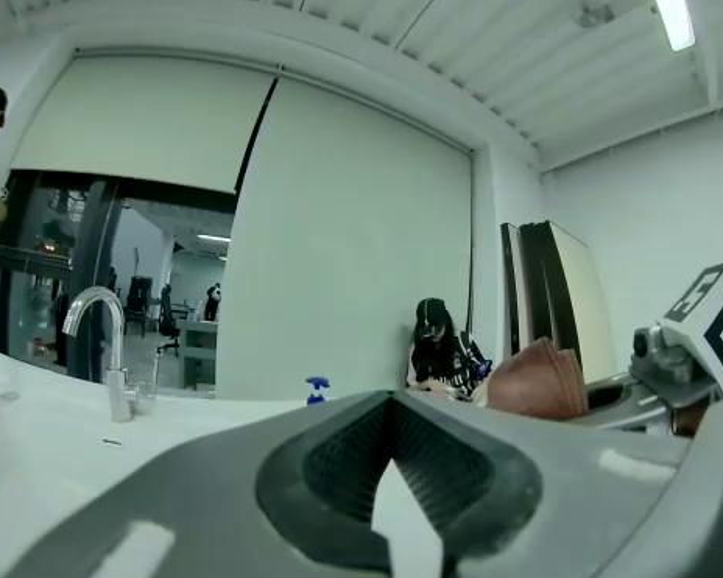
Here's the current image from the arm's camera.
what is distance of the spot near (547, 380) to the camera
Use cm. Roughly is fine. Spell it out.
Answer:
Fourteen centimetres
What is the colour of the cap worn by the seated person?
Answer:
The cap is black.
Need depth of the spot at pixel (245, 83) from the camera. Use cm. Roughly is fine. Spell it out.
Answer:
One hundred twelve centimetres
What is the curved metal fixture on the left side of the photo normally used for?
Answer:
It is normally used for dispensing water into a sink.
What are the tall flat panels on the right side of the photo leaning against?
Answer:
The white wall
